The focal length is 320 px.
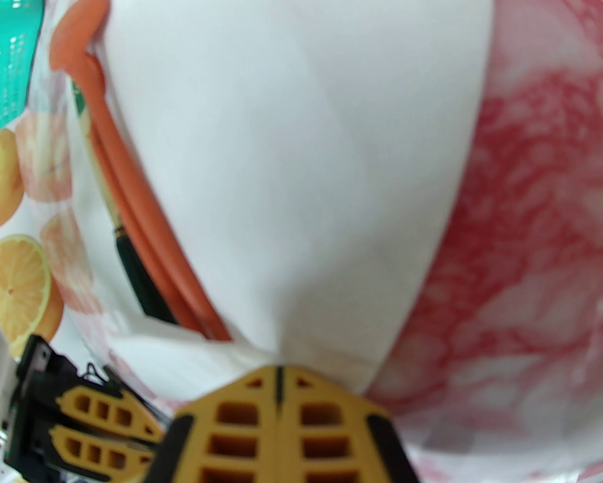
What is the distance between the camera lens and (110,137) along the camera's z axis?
0.096m

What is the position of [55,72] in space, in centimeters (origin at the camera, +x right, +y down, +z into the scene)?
(-16.3, -11.1, 15.5)

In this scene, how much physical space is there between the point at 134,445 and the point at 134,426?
11mm

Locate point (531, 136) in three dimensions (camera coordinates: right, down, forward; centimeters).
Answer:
(3.9, -1.4, 3.5)

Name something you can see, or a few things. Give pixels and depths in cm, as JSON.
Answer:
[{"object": "dark knife", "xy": [141, 283], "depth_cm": 12.1}, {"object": "orange handles", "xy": [155, 245], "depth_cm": 9.9}]

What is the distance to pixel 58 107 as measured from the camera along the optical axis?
16.2 cm

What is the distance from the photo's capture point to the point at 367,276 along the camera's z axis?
0.061 metres

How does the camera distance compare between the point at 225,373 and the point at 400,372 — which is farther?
the point at 225,373

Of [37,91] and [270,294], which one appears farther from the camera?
[37,91]

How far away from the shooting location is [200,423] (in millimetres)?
57

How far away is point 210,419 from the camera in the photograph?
0.195ft

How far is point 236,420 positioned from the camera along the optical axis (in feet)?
0.233

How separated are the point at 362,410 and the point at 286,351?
3.0 centimetres

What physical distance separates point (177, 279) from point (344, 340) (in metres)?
0.058

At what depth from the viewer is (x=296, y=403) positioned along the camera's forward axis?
0.066 metres

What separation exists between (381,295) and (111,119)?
0.105m

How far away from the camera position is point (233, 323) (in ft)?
0.315

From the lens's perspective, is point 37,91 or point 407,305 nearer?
point 407,305
